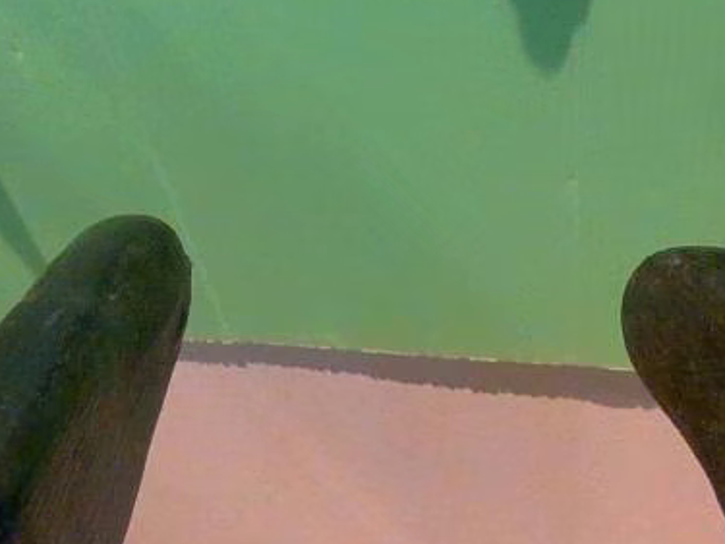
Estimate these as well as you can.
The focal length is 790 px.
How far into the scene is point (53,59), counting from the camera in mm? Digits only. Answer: 194
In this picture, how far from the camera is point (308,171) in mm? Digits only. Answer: 204
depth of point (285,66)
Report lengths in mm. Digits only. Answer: 183
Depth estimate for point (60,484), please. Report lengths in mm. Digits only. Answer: 64
